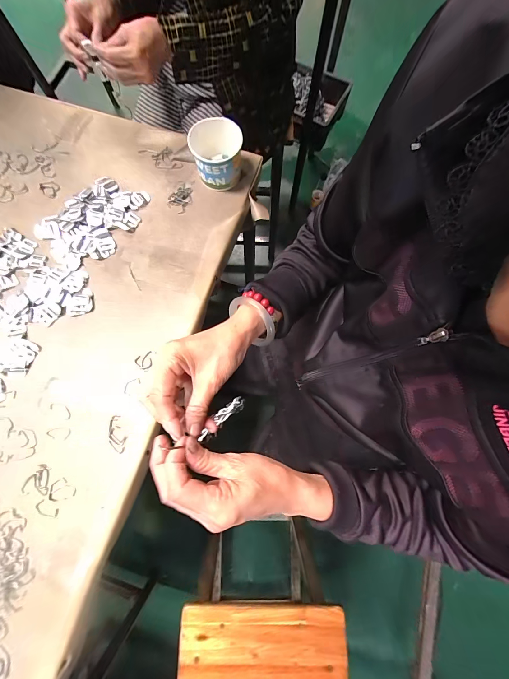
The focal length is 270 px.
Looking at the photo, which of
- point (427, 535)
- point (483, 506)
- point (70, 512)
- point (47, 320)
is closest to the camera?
point (483, 506)

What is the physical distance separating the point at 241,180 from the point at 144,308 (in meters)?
0.311

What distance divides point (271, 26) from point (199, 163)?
283 millimetres

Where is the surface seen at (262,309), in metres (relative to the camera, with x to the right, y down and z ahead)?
(0.009, -0.032, 0.295)

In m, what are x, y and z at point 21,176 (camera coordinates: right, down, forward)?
(-0.456, -0.319, 0.533)

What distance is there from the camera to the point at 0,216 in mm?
514

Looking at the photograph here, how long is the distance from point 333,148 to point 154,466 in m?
1.861

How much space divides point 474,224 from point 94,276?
0.524 m

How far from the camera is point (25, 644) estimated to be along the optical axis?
362 millimetres

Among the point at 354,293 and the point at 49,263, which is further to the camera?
the point at 49,263

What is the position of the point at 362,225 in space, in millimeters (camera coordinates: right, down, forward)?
(92, -97, 231)

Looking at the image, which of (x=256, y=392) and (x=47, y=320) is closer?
(x=47, y=320)

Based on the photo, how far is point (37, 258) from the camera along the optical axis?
49.0 centimetres

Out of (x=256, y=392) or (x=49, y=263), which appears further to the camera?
(x=256, y=392)

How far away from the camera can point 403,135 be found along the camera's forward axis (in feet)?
0.570

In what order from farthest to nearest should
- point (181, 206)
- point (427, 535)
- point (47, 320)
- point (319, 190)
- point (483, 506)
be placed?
1. point (319, 190)
2. point (181, 206)
3. point (47, 320)
4. point (427, 535)
5. point (483, 506)

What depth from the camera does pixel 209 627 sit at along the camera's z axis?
497mm

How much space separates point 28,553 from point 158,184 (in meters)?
0.631

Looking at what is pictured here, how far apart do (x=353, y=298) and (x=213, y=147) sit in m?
0.432

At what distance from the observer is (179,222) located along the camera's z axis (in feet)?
1.667

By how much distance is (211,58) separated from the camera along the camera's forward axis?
19.90 inches

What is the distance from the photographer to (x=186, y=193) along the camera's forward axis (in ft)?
1.716

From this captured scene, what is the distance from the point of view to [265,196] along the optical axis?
1301mm
